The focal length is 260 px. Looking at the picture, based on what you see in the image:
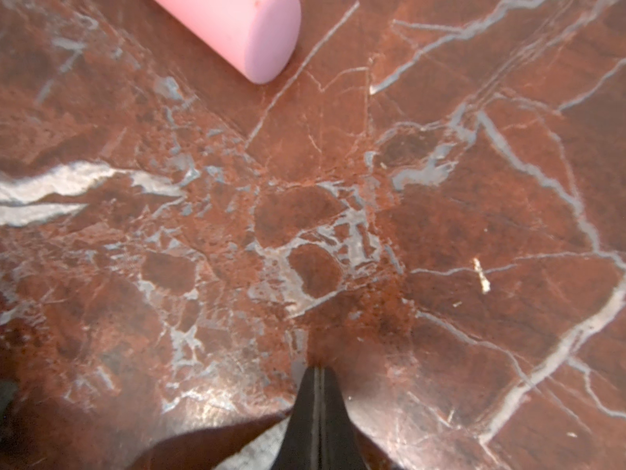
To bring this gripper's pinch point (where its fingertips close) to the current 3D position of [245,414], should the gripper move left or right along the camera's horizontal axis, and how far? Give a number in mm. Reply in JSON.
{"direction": "left", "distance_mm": 28}

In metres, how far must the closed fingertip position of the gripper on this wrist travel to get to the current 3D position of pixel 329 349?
0.01

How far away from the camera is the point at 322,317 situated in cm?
9.7

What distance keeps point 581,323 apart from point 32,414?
0.689 feet

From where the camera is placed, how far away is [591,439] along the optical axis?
0.09 m

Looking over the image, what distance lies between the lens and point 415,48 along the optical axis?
89 mm

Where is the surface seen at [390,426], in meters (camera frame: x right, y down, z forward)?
(0.029, 0.066, 0.097)

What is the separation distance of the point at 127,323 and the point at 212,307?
0.111ft

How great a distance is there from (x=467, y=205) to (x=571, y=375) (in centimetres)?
6.8

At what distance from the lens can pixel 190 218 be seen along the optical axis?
98 millimetres

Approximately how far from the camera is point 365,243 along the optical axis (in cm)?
9.4

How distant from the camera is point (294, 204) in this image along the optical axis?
0.10 m

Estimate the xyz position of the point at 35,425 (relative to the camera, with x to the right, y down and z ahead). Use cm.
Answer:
(-10.9, 7.0, 10.8)

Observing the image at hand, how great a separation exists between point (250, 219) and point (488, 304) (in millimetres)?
90

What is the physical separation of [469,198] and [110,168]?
13.1 cm

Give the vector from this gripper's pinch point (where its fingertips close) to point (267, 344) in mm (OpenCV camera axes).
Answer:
(-19, -12, 5)

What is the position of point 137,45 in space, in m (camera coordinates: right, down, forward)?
(-0.063, -0.064, 0.096)

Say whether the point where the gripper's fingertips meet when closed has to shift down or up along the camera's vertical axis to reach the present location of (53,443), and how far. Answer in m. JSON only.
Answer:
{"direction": "down", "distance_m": 0.026}

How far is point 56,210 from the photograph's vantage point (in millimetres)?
102

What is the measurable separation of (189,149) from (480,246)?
10.9 cm

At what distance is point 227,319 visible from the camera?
0.10m

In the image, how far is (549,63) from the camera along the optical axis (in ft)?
0.28
